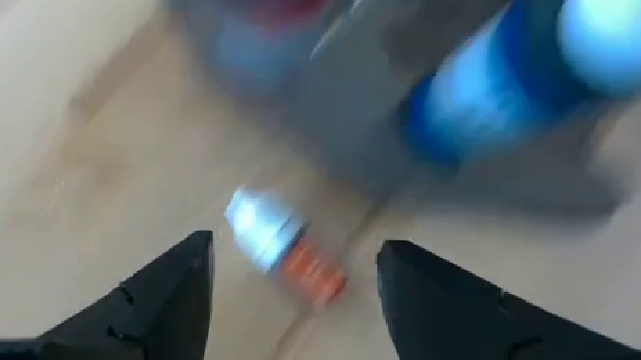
Prompt: Are the gripper and the small bottle seen at (269, 226) aligned to within 5 cm?
Response: yes

Prompt: Along the approach axis only, how far from the fingertips to the small bottle seen at (269, 226) in centimeters? A rough figure will do. Use a full sentence.
Response: The axial distance from the jaws to the small bottle seen at (269, 226) is 6 cm.

